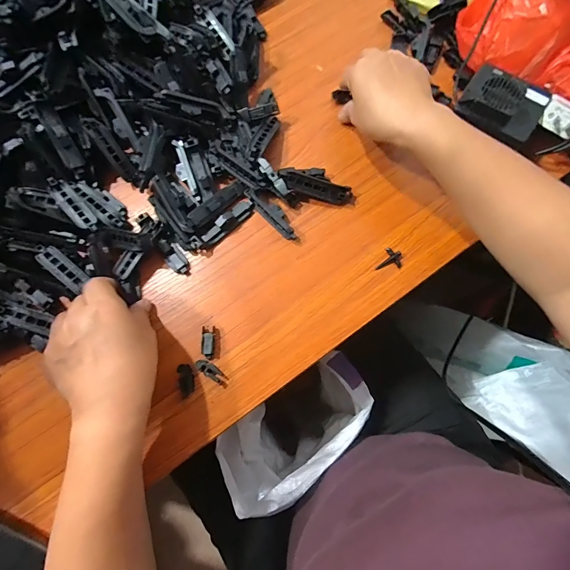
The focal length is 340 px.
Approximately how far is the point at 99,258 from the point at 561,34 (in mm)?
516

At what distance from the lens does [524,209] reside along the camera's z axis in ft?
0.850

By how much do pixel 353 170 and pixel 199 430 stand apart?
0.995 feet

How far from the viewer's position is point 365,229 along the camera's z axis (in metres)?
0.349

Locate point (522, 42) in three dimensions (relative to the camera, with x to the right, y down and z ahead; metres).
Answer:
(0.245, -0.250, 0.341)

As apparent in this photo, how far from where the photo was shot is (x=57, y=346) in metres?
0.246

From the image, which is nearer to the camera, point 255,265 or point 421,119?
point 421,119

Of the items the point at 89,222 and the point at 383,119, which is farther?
the point at 89,222

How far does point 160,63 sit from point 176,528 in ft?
3.066

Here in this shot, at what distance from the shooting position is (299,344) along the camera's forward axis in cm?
32.1

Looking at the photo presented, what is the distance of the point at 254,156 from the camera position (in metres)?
0.347

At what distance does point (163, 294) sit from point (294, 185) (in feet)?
0.567

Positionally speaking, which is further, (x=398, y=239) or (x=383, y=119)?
(x=398, y=239)

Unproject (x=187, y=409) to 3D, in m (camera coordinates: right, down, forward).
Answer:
(-0.089, 0.114, 0.310)

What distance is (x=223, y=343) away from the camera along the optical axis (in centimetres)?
32.5

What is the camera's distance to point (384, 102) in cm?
29.3

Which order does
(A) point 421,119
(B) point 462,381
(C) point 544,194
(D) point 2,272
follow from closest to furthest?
1. (C) point 544,194
2. (A) point 421,119
3. (D) point 2,272
4. (B) point 462,381

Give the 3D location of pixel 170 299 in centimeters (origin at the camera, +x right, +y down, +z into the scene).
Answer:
(-11.4, 1.4, 33.6)

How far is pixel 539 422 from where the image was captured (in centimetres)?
52.0

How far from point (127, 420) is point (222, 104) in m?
0.317

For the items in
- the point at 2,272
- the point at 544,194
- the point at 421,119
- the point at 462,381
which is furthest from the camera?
the point at 462,381

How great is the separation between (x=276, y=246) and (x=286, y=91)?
0.198 m

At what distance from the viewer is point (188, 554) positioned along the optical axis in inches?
31.70
